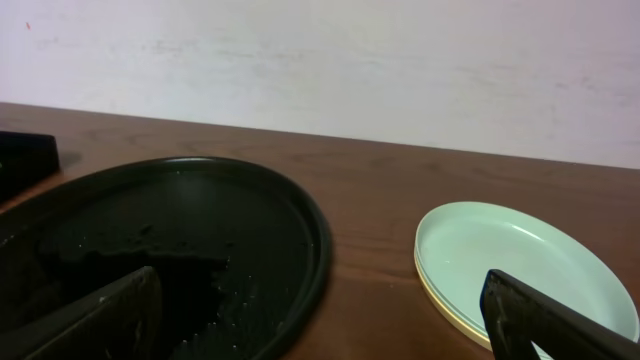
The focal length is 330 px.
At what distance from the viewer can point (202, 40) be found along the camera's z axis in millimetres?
573

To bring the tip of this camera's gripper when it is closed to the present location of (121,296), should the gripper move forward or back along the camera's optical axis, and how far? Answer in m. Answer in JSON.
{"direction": "back", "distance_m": 0.018}

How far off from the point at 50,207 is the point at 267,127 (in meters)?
0.363

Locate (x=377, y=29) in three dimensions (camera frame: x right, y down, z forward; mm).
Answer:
(97, -238, 516)

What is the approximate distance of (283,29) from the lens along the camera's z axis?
1.770 feet

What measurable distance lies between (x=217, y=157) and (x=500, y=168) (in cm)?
45.7

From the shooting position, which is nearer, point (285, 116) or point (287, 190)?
point (287, 190)

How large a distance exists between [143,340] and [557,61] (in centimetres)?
63.2

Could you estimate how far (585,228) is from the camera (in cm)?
40.4

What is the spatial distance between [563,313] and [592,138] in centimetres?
64.4

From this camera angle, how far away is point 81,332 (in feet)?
0.212

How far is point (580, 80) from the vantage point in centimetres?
50.9

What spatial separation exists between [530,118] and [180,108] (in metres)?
0.649

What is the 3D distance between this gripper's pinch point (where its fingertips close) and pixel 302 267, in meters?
0.238

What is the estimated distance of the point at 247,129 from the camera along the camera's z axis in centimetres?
64.2

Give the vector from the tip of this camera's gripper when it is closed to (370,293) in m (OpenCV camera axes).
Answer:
(0.051, 0.074, 0.211)

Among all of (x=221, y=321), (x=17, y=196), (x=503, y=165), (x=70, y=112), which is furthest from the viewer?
(x=70, y=112)

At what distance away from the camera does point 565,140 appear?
55.9 centimetres

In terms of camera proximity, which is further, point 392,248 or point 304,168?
point 304,168

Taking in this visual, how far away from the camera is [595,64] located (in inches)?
19.47

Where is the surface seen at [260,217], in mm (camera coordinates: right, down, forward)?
(-69, 47, 395)

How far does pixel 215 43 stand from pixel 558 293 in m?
0.598

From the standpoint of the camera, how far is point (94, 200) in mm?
413

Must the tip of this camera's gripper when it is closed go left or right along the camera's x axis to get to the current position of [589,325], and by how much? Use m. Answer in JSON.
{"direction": "right", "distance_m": 0.056}

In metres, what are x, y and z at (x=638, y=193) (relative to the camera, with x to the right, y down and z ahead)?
(0.484, 0.022, 0.485)

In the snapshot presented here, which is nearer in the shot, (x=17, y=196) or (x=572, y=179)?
(x=17, y=196)

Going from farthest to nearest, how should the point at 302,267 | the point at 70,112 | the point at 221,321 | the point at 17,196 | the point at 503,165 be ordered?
the point at 70,112
the point at 503,165
the point at 17,196
the point at 302,267
the point at 221,321
